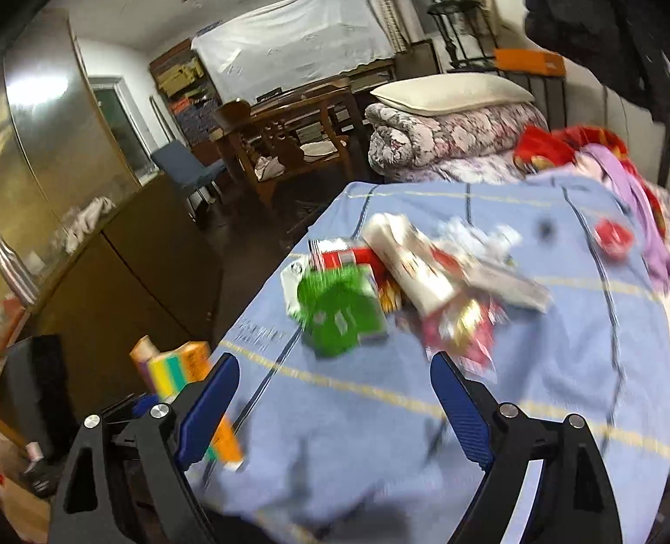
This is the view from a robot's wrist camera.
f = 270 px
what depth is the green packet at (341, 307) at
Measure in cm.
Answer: 20.1
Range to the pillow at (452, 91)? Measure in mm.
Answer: 797
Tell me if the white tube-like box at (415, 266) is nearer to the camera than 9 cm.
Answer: No
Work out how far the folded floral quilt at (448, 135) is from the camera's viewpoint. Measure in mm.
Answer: 806
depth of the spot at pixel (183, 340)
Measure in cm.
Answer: 81.7
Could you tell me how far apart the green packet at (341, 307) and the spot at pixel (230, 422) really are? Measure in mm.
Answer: 155
